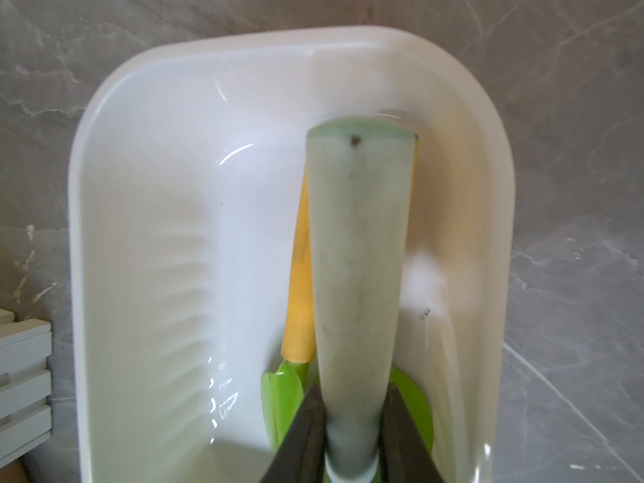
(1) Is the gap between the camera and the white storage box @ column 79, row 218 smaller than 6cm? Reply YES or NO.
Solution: NO
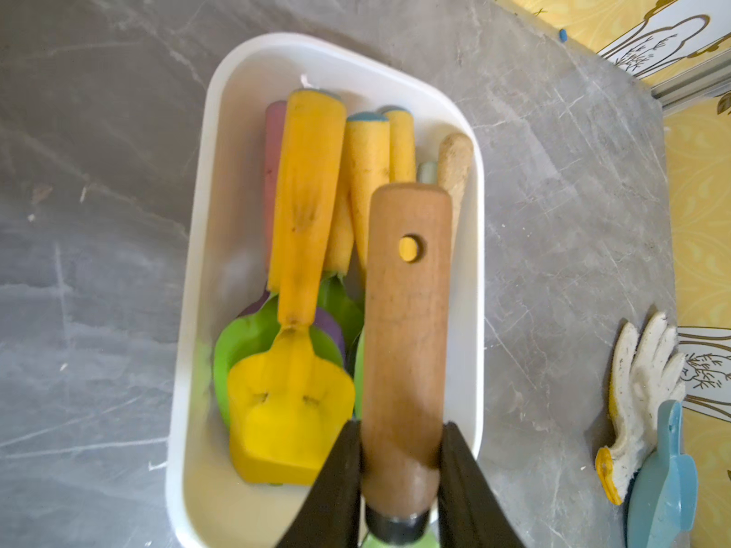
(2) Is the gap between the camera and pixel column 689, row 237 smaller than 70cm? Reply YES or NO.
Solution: YES
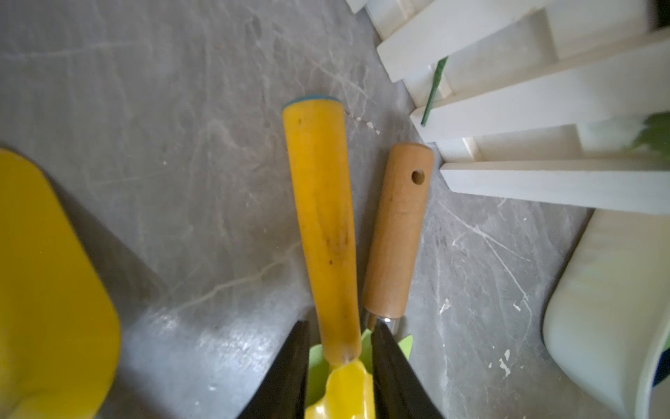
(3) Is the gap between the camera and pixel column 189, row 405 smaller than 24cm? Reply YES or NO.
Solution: YES
